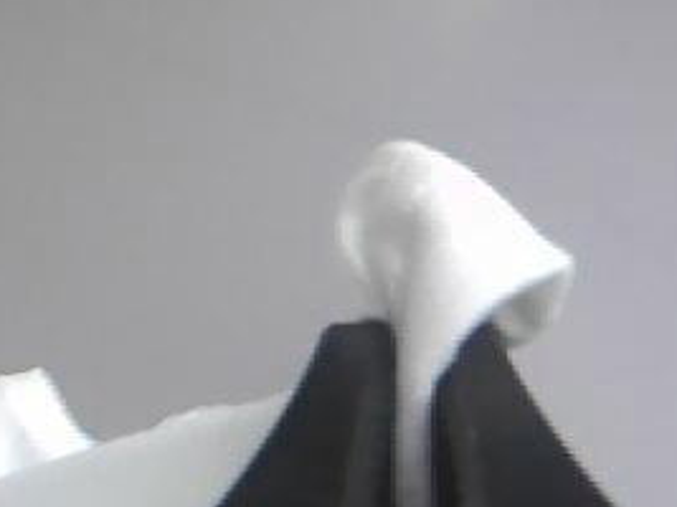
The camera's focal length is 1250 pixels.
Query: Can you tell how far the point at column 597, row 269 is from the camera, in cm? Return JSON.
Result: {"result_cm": 227.8}
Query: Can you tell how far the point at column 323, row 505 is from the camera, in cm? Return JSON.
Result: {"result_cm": 8.8}
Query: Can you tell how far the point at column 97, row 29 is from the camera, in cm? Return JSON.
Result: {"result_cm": 272.2}
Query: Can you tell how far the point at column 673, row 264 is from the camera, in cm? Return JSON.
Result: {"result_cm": 232.4}
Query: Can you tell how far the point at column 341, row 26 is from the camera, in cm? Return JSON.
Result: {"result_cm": 291.4}
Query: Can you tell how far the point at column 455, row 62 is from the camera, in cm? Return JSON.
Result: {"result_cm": 286.1}
